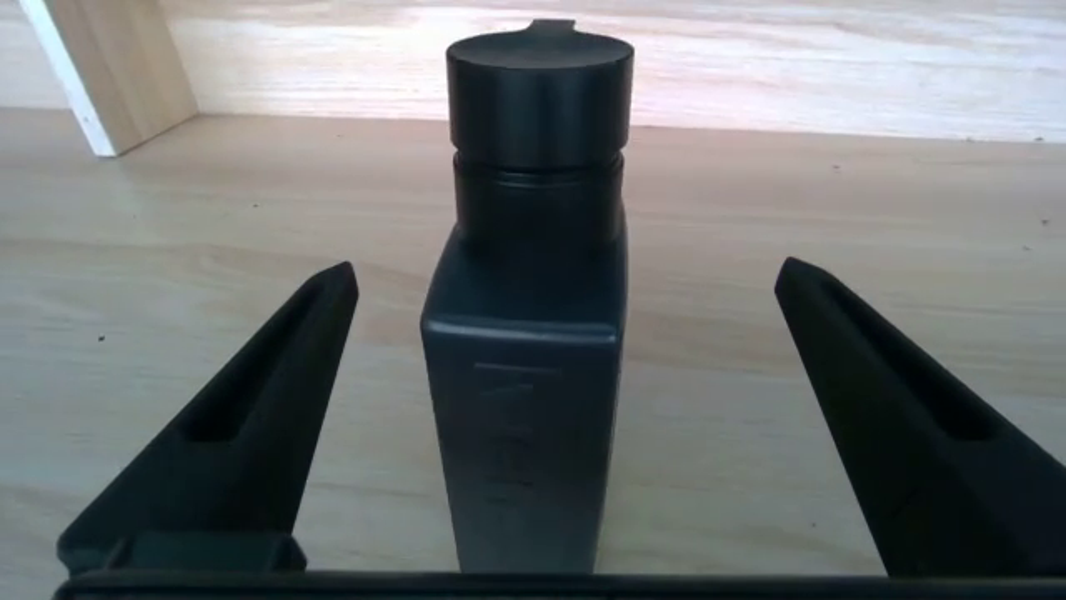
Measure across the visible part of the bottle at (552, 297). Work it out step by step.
True size ≈ 3.2 cm
Endpoints: (428, 291), (624, 302)
Size in pixels = √((624 − 428)² + (302 − 291)²) = 196 px
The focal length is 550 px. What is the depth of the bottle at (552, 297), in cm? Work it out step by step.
Distance = focal length × true size / size in pixels = 550 × 3.2 / 196 = 9.0 cm
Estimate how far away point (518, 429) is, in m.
0.096
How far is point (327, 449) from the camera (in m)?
0.197
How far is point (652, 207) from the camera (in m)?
0.335
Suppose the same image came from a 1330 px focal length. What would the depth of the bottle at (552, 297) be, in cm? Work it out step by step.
Distance = focal length × true size / size in pixels = 1330 × 3.2 / 196 = 21.7 cm
